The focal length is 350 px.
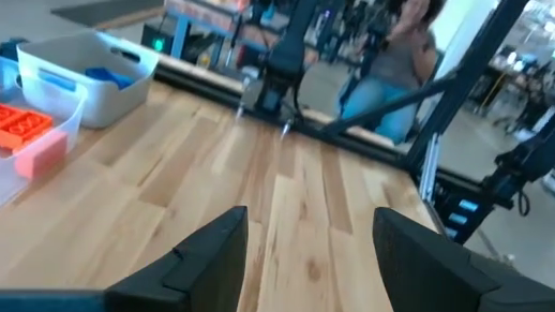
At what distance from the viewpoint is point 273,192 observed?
0.544 m

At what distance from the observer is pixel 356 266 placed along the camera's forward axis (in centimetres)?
46.0

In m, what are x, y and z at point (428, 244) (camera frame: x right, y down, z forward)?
(0.035, 0.020, 0.078)

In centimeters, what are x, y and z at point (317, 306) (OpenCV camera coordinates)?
(4.5, 16.7, 38.1)

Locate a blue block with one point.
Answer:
(102, 75)

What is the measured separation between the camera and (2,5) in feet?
10.687

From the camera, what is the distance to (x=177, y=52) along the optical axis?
1903 mm

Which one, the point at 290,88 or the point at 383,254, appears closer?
the point at 383,254

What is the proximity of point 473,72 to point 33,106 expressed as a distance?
0.767 m

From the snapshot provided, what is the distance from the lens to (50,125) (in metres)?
0.464

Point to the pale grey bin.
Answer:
(116, 99)

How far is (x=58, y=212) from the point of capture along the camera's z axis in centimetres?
36.8

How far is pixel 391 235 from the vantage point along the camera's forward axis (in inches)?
3.60

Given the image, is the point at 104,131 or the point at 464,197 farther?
the point at 464,197

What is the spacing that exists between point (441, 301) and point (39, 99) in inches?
22.75

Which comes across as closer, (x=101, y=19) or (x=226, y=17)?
(x=226, y=17)

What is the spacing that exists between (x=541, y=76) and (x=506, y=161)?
485.8 cm

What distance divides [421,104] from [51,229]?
0.750m

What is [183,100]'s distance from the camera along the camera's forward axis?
2.359 feet
